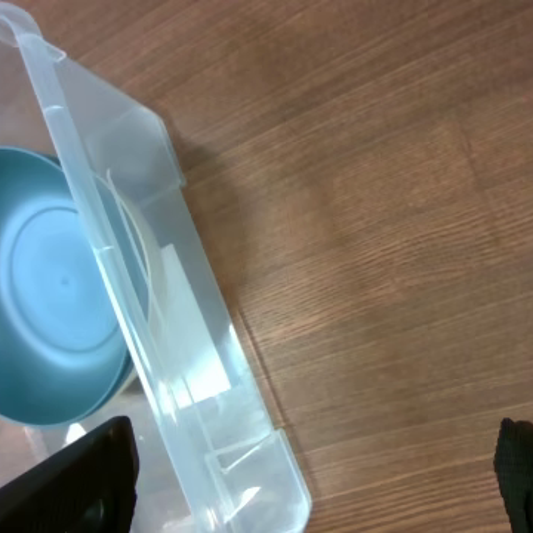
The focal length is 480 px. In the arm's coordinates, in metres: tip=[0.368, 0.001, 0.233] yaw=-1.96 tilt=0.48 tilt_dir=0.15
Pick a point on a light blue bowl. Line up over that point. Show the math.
Light blue bowl: at (18, 317)
Spot straight below the gripper: (422, 308)
Gap right in the picture ≈ -0.326 m
Gap up in the picture ≈ -0.016 m
Picture right, in the arm's axes = (cos(yaw), sin(yaw)) = (cos(-1.96), sin(-1.96)) = (-0.379, -0.925)
Picture up, in the arm's axes = (-sin(yaw), cos(yaw)) = (0.925, -0.379)
Move = gap right × picture right + gap up × picture up = -0.326 × (-0.379, -0.925) + (-0.016) × (0.925, -0.379) = (0.109, 0.308) m
New position = tip + move = (0.368, 0.001) + (0.109, 0.308) = (0.477, 0.309) m
Distance to move = √(0.109² + 0.308²) = 0.327 m
Lined up already (within 0.02 m)? 0.327 ≥ 0.02, so no
